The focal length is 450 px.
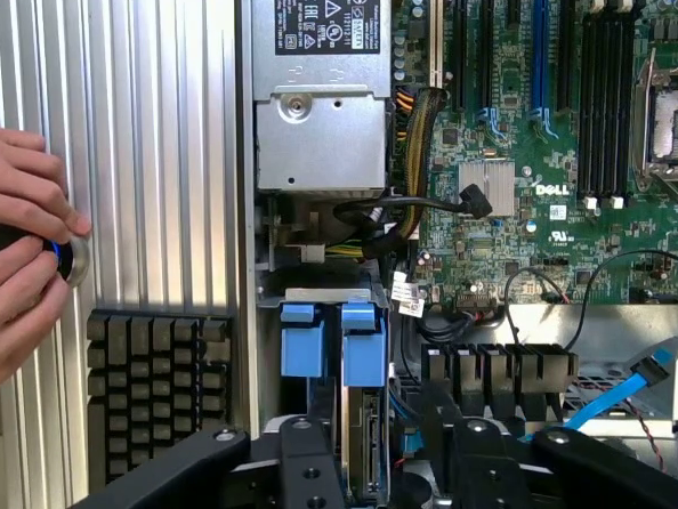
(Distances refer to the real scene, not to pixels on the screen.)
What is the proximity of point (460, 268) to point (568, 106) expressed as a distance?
151mm

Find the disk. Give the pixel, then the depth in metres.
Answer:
[373, 435], 0.246 metres

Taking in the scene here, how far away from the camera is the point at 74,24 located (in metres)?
0.39

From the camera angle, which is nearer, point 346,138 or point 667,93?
point 346,138

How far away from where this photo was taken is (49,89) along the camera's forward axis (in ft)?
1.30

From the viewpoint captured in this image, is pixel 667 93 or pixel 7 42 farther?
pixel 7 42

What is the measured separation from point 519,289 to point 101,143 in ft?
1.25

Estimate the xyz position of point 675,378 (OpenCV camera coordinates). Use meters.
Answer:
(0.218, 0.080, 0.284)

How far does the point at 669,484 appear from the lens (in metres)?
0.08

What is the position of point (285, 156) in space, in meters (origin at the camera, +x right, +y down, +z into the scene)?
(-0.026, -0.048, 0.223)

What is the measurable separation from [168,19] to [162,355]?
28.7 cm

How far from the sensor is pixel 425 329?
0.37 meters

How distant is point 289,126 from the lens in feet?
0.73

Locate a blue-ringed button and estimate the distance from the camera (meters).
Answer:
[70, 261], 0.384 meters

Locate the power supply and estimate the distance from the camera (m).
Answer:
(320, 122), 0.221 m

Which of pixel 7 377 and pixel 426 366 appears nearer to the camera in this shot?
pixel 426 366

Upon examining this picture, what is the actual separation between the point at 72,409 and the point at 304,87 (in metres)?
0.38

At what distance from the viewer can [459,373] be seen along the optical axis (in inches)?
11.75

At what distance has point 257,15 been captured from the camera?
216 mm

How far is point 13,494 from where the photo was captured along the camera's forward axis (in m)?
0.42
